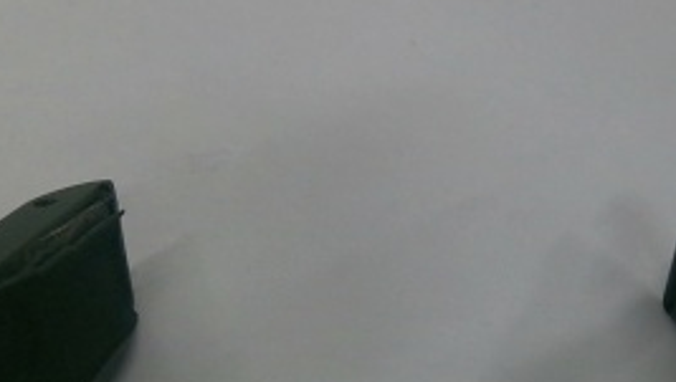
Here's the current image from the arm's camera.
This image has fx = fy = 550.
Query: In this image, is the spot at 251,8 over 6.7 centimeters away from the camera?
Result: yes
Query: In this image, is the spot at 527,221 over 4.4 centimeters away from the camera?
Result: yes
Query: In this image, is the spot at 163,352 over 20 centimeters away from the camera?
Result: no
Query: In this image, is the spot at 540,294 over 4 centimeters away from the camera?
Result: yes
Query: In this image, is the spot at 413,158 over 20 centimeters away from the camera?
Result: no
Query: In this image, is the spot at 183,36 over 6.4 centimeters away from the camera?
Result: yes
